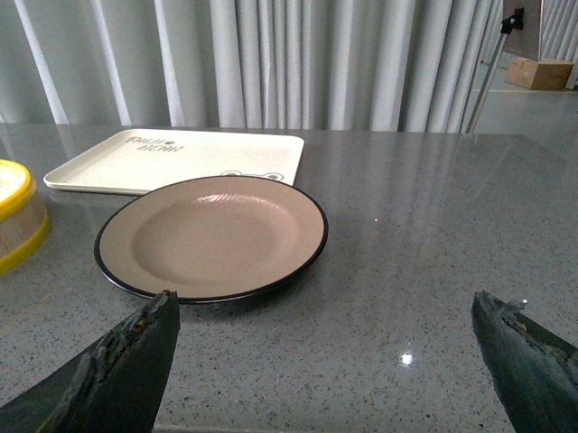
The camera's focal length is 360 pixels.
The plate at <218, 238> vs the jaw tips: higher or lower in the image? Higher.
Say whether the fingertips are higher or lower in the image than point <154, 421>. Higher.
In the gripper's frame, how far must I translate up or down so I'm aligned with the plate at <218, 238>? Down 14.4 cm.
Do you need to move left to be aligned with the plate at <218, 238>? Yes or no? Yes.
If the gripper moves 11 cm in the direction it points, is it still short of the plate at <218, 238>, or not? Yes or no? Yes.
